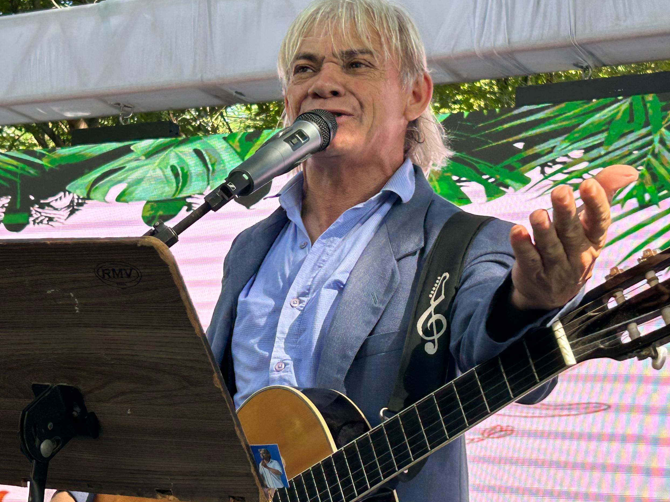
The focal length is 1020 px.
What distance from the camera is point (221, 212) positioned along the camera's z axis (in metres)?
4.46

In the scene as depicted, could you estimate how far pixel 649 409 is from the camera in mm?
3555

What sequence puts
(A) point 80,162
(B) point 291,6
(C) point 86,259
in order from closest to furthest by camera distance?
(C) point 86,259 → (B) point 291,6 → (A) point 80,162

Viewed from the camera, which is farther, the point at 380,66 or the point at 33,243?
the point at 380,66

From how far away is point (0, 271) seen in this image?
1224 mm

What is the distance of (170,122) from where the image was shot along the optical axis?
463 cm

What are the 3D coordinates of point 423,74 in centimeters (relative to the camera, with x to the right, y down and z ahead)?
(16, -33, 190)

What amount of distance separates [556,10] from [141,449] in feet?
9.35

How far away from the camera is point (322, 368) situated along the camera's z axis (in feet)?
5.24

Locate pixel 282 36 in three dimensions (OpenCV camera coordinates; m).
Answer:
(-0.21, -0.85, 4.07)

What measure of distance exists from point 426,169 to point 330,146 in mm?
316

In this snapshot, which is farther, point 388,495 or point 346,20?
point 346,20

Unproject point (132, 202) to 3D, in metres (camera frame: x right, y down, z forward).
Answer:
(-0.90, -0.22, 4.59)

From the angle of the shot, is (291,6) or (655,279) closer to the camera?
(655,279)

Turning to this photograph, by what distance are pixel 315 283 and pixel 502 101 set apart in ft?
25.6

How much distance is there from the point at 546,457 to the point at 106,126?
259cm

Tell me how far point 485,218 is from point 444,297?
19 centimetres

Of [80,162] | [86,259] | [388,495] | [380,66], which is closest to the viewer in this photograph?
[86,259]

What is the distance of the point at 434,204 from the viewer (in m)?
1.74

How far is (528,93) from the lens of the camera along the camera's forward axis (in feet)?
12.8

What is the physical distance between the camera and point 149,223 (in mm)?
4588

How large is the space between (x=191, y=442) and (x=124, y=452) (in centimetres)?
12

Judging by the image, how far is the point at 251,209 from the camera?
4.30 metres
